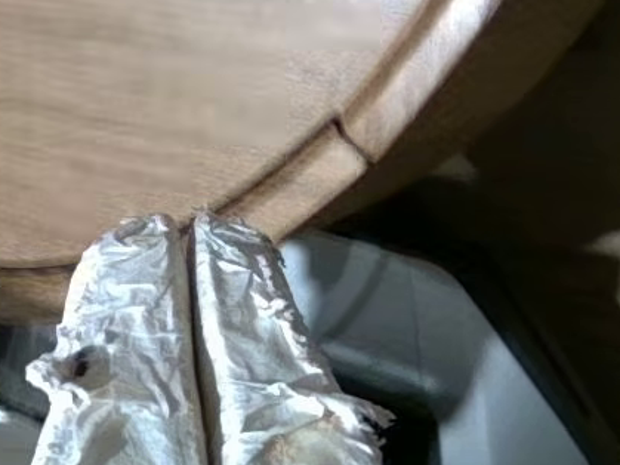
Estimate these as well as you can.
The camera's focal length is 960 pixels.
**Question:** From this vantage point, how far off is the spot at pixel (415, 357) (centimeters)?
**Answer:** 64.6 centimeters

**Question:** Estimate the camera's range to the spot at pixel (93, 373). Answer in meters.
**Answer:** 0.094 meters

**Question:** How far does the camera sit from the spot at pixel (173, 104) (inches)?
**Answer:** 10.4 inches

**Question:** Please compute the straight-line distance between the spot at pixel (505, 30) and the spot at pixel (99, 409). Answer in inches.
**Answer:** 7.3 inches

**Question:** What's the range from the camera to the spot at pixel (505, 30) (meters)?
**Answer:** 0.251 meters

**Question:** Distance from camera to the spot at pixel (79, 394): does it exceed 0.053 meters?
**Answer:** yes

